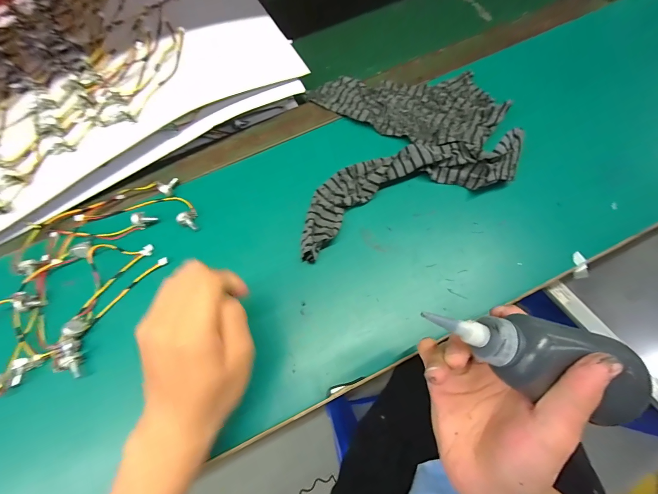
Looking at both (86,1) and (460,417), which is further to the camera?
(86,1)

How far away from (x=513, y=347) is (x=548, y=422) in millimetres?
50

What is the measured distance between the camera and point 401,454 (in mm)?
368

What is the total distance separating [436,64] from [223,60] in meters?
0.31

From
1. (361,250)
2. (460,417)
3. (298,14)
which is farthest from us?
(298,14)

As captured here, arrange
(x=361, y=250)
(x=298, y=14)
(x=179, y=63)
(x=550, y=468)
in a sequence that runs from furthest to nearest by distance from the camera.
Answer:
(x=298, y=14) > (x=179, y=63) > (x=361, y=250) > (x=550, y=468)

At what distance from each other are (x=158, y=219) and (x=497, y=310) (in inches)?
14.33

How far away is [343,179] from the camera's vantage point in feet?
1.15

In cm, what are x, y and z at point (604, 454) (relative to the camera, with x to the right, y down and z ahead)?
(84.3, 63.4, 87.9)

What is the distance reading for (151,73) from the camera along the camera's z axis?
14.02 inches

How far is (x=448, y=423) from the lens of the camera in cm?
22.4

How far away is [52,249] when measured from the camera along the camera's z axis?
0.34m

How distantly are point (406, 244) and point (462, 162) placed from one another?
0.12 metres

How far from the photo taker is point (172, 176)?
1.199ft

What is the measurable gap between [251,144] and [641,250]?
0.94 m

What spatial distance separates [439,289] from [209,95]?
1.187 ft

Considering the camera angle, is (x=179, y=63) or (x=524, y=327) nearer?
(x=524, y=327)

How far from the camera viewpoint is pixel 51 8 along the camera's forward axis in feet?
1.30

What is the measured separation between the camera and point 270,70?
0.39m

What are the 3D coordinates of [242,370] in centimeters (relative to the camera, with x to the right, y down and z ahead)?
(-6.3, 9.1, 21.1)

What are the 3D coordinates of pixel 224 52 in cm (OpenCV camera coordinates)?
(-13.9, -25.8, 38.3)

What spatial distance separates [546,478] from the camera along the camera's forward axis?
0.568 feet

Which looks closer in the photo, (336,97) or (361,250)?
(361,250)
